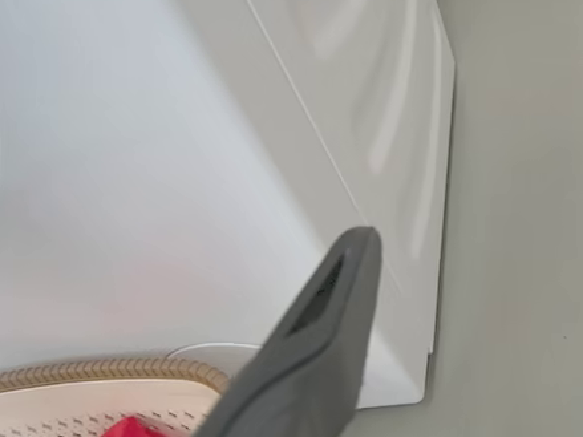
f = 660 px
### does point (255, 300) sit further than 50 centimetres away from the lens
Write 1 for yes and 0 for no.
0

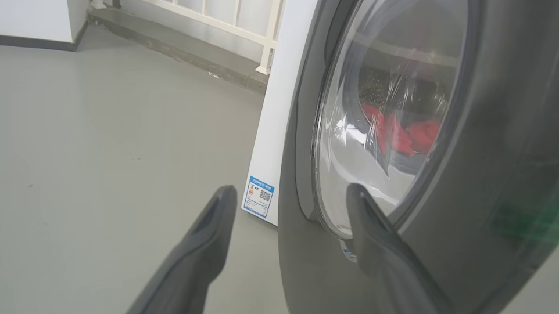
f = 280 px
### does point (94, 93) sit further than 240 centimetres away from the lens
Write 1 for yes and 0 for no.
0

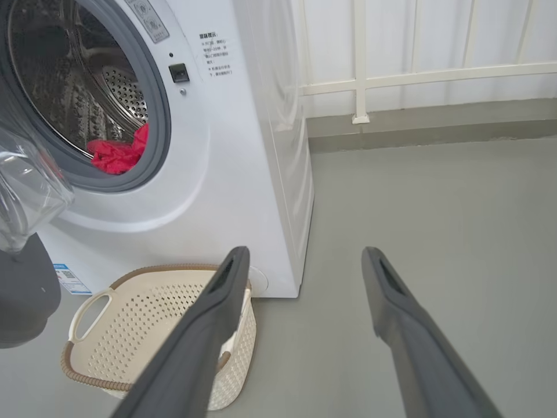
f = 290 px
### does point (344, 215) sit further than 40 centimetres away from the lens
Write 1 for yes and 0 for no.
1

